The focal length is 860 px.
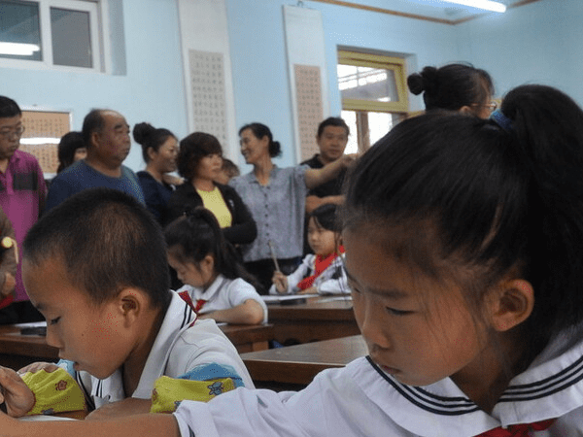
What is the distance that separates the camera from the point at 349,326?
2.94 meters

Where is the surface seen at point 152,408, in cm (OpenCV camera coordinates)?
(-17, 24, 106)

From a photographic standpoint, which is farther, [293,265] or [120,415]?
[293,265]

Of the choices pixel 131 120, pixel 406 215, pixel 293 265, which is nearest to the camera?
pixel 406 215

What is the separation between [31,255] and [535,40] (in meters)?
7.63

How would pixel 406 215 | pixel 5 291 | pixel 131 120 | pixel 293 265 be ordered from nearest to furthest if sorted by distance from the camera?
pixel 406 215
pixel 5 291
pixel 293 265
pixel 131 120

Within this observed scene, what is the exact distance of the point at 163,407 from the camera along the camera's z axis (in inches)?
40.4

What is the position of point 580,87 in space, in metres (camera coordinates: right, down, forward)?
(2.54, -1.15, 7.82)

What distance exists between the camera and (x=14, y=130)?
377cm

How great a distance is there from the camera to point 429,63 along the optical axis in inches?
335

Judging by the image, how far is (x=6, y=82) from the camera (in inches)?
205

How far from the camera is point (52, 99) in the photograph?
5.44m

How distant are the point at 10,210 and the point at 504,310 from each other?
3.34m

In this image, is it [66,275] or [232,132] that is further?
[232,132]

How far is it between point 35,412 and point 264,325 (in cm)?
137

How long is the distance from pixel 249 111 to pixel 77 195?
5398mm

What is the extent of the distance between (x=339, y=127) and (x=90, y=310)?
4.17 metres

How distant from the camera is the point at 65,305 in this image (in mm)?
1190

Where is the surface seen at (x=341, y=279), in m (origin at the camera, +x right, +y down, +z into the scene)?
(0.24, 0.29, 4.13)

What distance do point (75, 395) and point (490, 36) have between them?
7.76 meters

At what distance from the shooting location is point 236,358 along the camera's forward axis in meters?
1.27

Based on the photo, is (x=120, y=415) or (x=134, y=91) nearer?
(x=120, y=415)

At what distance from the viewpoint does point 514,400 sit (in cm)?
79
